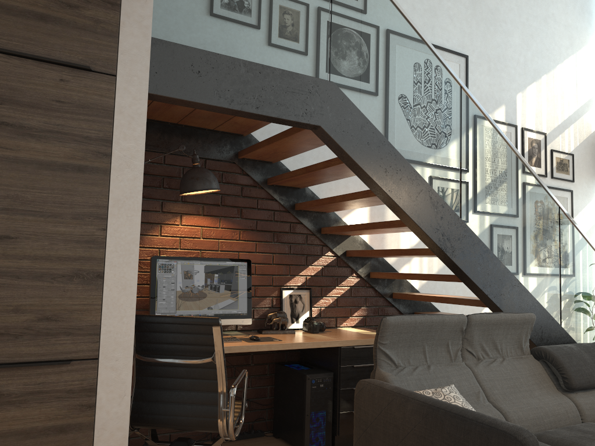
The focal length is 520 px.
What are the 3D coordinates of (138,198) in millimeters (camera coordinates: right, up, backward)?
(-664, 103, -2145)

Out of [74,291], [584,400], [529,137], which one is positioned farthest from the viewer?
[529,137]

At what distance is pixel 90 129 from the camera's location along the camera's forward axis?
6.79ft

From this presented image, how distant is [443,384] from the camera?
9.33 ft

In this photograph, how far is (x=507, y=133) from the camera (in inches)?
213

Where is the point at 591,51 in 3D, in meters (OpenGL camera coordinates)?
(3.60, 2.10, -6.31)

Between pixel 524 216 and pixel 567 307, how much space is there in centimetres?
82

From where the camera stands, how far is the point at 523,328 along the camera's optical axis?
3342 mm

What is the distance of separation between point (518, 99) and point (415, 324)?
12.2 feet

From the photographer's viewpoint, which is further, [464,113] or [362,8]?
[464,113]

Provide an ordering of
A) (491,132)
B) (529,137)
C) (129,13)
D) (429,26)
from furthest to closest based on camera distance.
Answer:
(529,137)
(429,26)
(491,132)
(129,13)

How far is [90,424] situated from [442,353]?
1.94 meters

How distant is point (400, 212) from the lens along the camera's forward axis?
3.10 metres

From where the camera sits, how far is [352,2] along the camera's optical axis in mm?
3031

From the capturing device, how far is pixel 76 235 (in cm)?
202

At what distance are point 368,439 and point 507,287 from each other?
5.02 feet

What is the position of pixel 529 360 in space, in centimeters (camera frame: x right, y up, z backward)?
(149, -89, -332)

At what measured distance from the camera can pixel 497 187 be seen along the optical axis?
357 cm

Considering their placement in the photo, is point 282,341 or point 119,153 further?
point 282,341

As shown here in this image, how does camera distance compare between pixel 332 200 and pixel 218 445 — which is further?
pixel 332 200

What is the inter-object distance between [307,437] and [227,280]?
45.9 inches

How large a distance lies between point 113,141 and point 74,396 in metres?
1.01

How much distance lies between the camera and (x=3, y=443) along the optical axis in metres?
1.85
